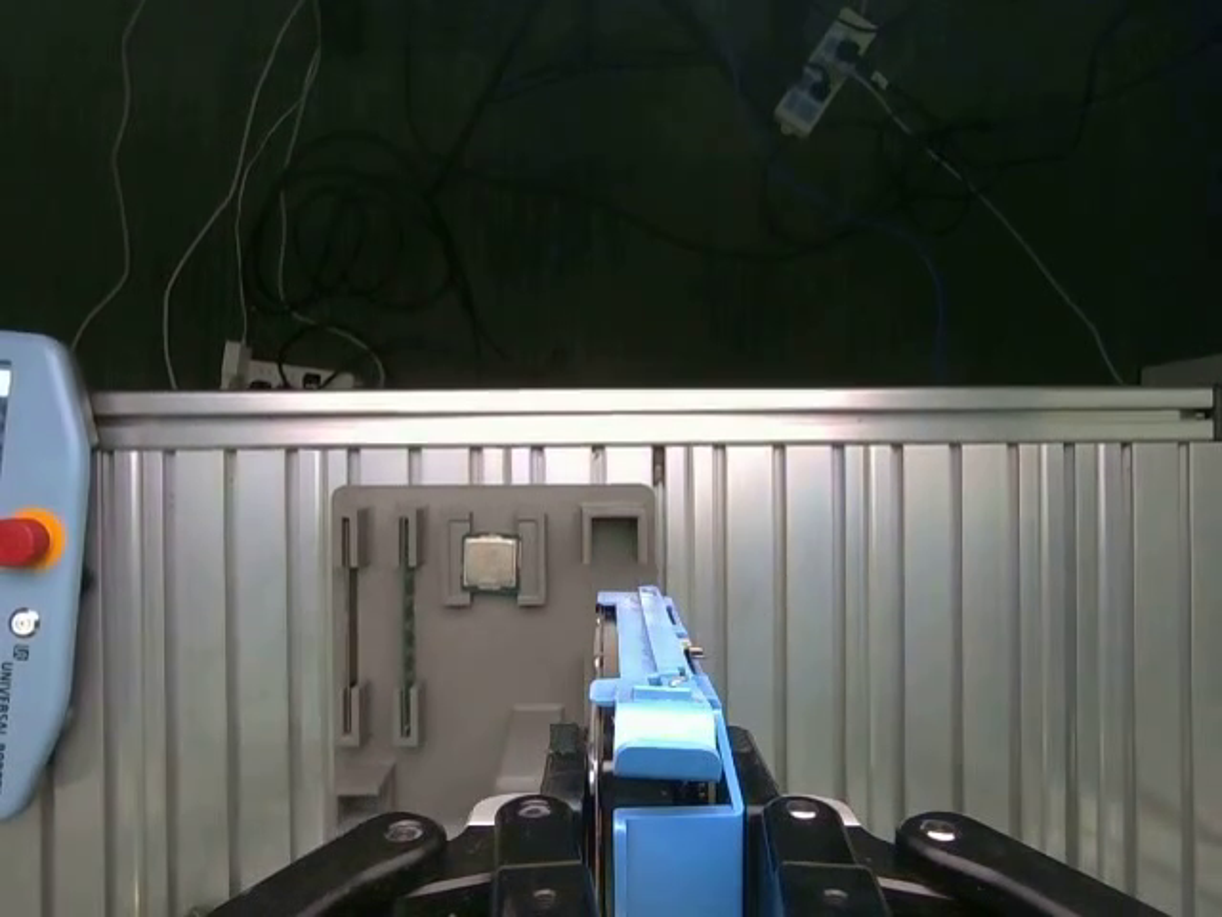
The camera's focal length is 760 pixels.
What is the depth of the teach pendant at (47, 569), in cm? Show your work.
Real size: about 25.5 cm
Edges: (47, 339), (47, 763)
Apparent size = 763 - 339 = 424 px
Distance = focal length * real size / apparent size = 760 * 25.5 / 424 = 45.7 cm
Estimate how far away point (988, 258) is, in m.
1.33
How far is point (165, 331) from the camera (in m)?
1.30
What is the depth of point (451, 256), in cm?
130.7
